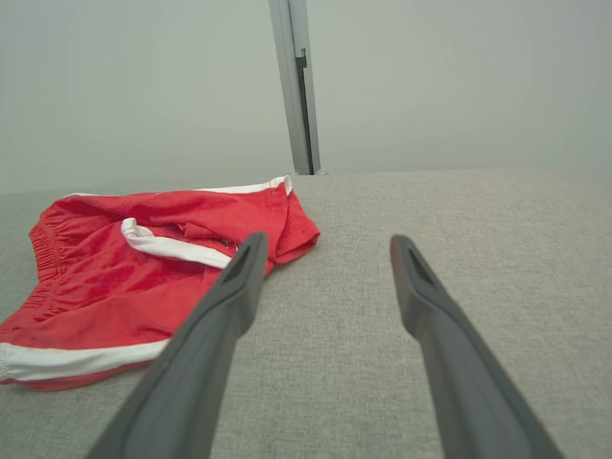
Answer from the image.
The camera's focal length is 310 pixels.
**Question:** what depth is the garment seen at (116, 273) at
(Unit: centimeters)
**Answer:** 26.5 cm from the camera.

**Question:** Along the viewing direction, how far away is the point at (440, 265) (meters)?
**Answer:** I'd say 0.244 m.

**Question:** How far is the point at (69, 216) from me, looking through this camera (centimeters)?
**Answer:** It's about 32.8 cm away.

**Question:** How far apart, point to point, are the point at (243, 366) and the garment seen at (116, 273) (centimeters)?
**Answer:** Estimated: 14.5 cm.

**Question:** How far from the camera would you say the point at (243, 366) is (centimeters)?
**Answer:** It's roughly 19.3 cm from the lens.

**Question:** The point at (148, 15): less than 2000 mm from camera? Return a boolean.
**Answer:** true

